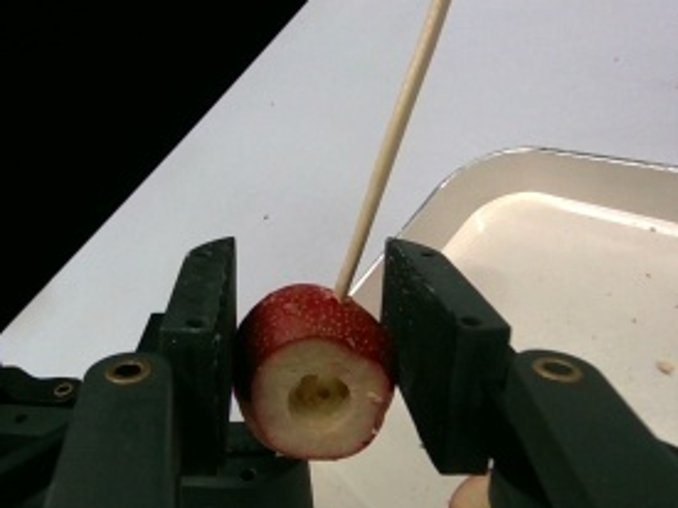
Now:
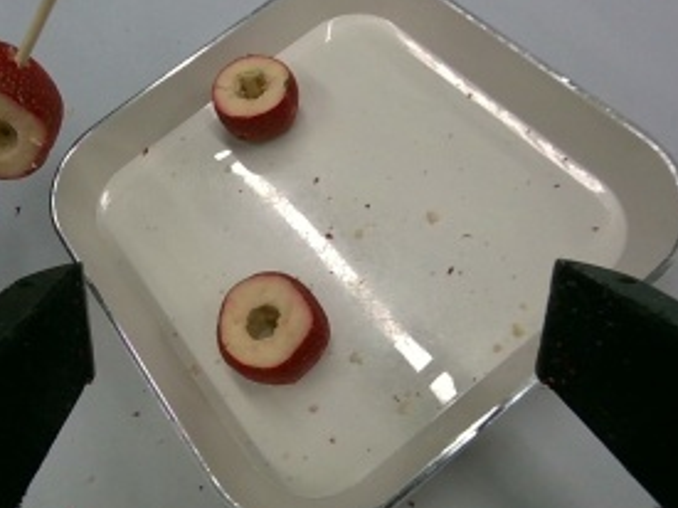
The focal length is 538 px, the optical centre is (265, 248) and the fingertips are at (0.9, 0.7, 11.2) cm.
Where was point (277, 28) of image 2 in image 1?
[430, 233]
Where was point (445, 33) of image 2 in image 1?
[598, 183]
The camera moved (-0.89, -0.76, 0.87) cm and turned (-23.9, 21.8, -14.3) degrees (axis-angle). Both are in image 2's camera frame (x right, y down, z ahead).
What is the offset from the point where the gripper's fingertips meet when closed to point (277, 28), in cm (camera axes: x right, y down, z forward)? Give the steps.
Same point in image 1: (430, 233)
Lens distortion: small
With the camera's turn undone = (430, 233) rotated by (23.9, -21.8, 14.3) degrees = (253, 16)
Disparity in x = 253 − 277 = -24 px
Pixels from centre = 253 − 265 = -12 px
Depth = (focal length × move right − pixels from centre × move ahead) / disparity = (538 × (-0.89) − (-12) × 0.87) / (-24) = (-478.82 − (-10.44)) / (-24) = -468.38 / (-24) = 19.5 cm
Right of the camera = (x − centre x) × depth / focal length = (277 − 265) × 19.5 / 538 = 0.4 cm
Down from the camera = (y − centre y) × depth / focal length = (28 − 248) × 19.5 / 538 = -8.0 cm
Offset = (right, down, depth) − fingertips = (0.4, -8.0, 19.5) − (0.9, 0.7, 11.2) = (-0.5, -8.7, 8.3) cm
Between the fingers? no
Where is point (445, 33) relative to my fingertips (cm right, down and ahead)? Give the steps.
Same point in image 1: (598, 183)
Lens distortion: small
With the camera's turn undone = (598, 183) rotated by (23.9, -21.8, 14.3) degrees = (412, 20)
Disparity in x = 412 − 445 = -33 px
Pixels from centre = 412 − 265 = 147 px
Depth = (focal length × move right − pixels from centre × move ahead) / disparity = (538 × (-0.89) − 147 × 0.87) / (-33) = (-478.82 − 127.89) / (-33) = -606.71 / (-33) = 18.4 cm
Right of the camera = (x − centre x) × depth / focal length = (445 − 265) × 18.4 / 538 = 6.2 cm
Down from the camera = (y − centre y) × depth / focal length = (33 − 248) × 18.4 / 538 = -7.4 cm
Offset = (right, down, depth) − fingertips = (6.2, -7.4, 18.4) − (0.9, 0.7, 11.2) = (5.3, -8.1, 7.2) cm
Between the fingers? no
